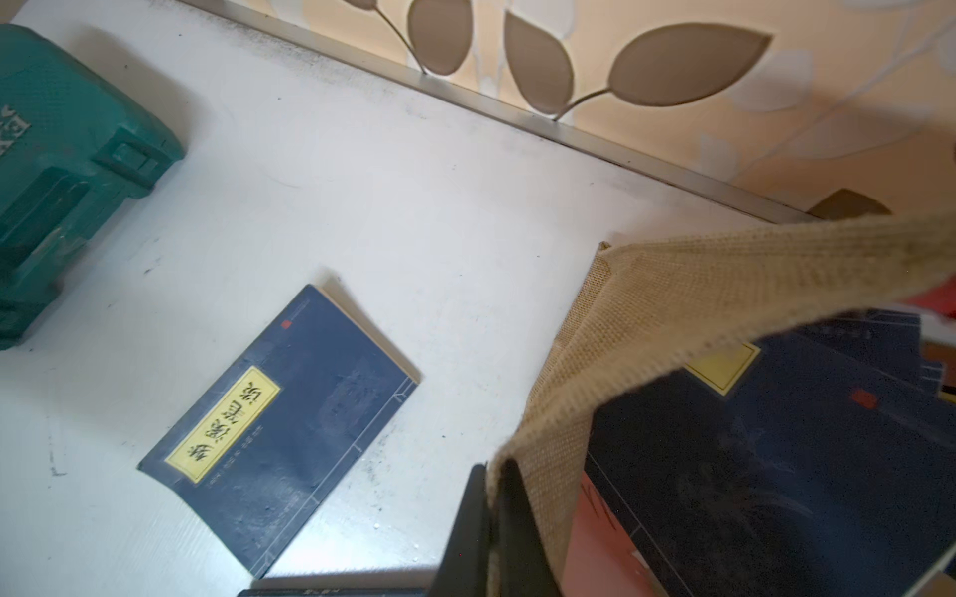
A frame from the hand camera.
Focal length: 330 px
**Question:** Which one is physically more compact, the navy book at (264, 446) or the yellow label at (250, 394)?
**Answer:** The yellow label.

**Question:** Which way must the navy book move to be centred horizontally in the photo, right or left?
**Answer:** Right.

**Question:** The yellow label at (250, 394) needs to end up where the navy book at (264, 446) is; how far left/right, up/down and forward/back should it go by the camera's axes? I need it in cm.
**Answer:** Right: 1.6cm / down: 3.9cm / back: 0.6cm.

